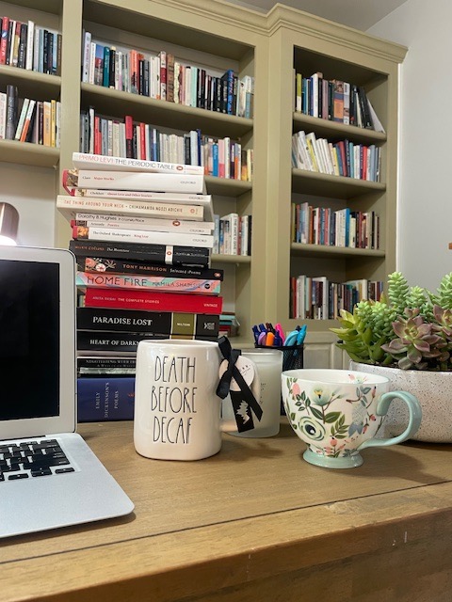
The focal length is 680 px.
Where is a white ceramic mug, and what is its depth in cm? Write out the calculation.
Location: (177, 400)
Opposite edges: (177, 340), (177, 459)
Apparent size = 459 - 340 = 119 px
Actual size ≈ 12.4 cm
Distance = focal length · actual size / apparent size = 680 · 12.4 / 119 = 70.9 cm
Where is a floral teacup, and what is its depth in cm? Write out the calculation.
Location: (342, 413)
Opposite edges: (283, 403), (419, 424)
Apparent size = √((419 - 283)² + (424 - 403)²) = 138 px
Actual size ≈ 14.0 cm
Distance = focal length · actual size / apparent size = 680 · 14.0 / 138 = 69.0 cm
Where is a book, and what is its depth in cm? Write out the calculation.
Location: (150, 198)
Opposite edges: (69, 190), (212, 205)
Apparent size = √((212 - 69)² + (205 - 190)²) = 144 px
Actual size ≈ 20.1 cm
Distance = focal length · actual size / apparent size = 680 · 20.1 / 144 = 94.9 cm
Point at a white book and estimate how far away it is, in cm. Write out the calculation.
Location: (126, 208)
Opposite edges: (56, 204), (203, 212)
Apparent size = √((203 - 56)² + (212 - 204)²) = 147 px
Actual size ≈ 20.5 cm
Distance = focal length · actual size / apparent size = 680 · 20.5 / 147 = 94.8 cm
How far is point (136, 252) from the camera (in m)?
0.911
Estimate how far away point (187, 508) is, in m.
0.612
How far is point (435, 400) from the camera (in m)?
0.754
